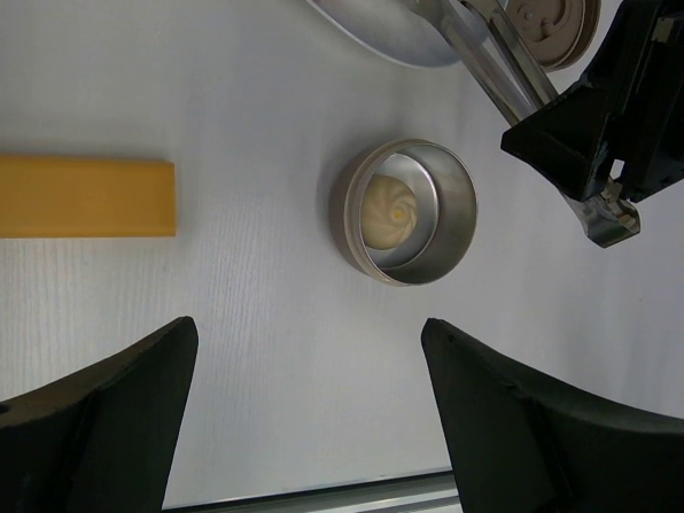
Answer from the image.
Query: how far ahead along the gripper direction is the lid
(Unit: mm)
Result: 373
Query: Compared with the jaws, is the lid on the left or the right?
Result: right
